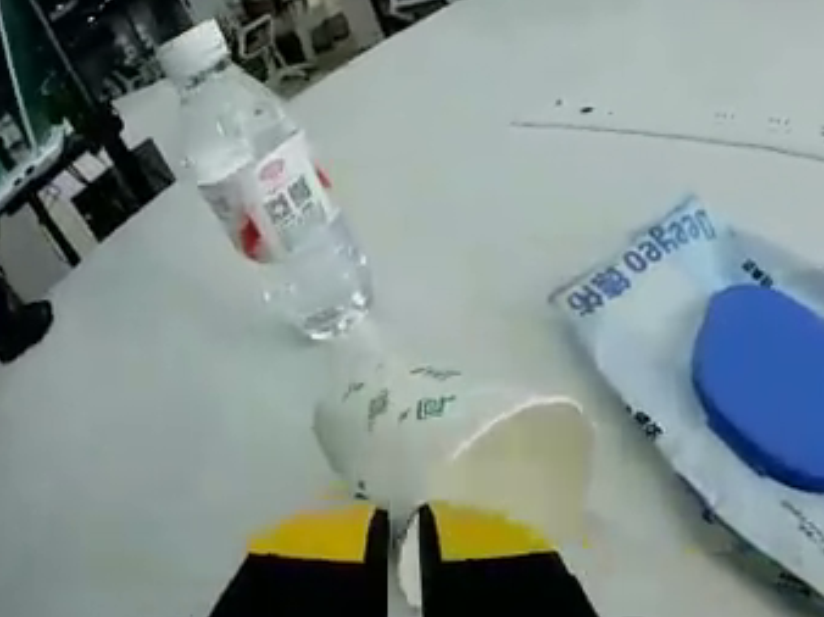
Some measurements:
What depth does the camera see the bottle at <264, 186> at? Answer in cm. 24.1 centimetres
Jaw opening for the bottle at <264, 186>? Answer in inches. 2.3 inches
